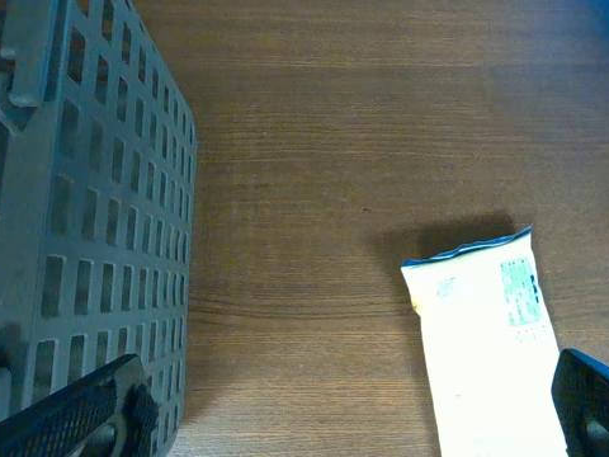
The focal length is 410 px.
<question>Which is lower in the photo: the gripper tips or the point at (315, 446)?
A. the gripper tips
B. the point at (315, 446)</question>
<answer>B.</answer>
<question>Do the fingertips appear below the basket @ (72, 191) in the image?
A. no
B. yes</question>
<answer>B.</answer>
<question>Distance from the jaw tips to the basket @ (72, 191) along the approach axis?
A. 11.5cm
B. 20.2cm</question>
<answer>A.</answer>
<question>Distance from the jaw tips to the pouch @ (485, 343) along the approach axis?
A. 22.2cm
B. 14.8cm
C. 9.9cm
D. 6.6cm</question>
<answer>A.</answer>
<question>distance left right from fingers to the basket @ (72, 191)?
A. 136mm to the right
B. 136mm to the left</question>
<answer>B.</answer>
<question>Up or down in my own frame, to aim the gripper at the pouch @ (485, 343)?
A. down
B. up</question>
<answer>A.</answer>
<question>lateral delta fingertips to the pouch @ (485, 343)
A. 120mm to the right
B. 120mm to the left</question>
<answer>A.</answer>
